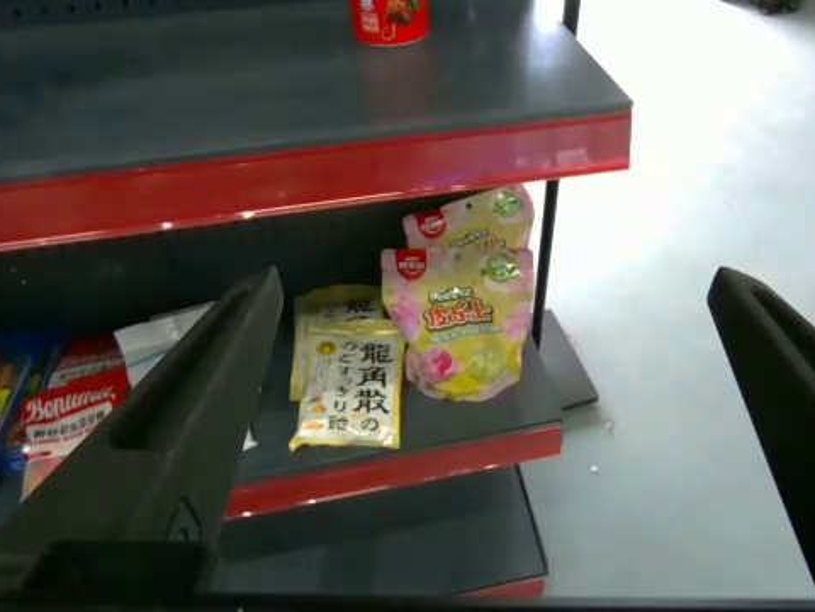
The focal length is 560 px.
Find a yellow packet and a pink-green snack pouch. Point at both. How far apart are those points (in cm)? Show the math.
Yellow packet: pixel (352, 402), depth ≈ 70.7 cm
Pink-green snack pouch: pixel (457, 291), depth ≈ 64.6 cm
Offset in the image plane ≈ 19.1 cm
Depth offset = 70.7 − 64.6 = 6.1 cm
Total distance = √(offset in the image plane² + depth offset²) = √(19.1² + 6.1²) = 20.1 cm
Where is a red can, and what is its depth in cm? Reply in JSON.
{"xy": [393, 28], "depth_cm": 46.4}
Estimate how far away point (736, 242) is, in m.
1.762
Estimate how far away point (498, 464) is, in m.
0.726
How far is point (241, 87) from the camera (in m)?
0.423
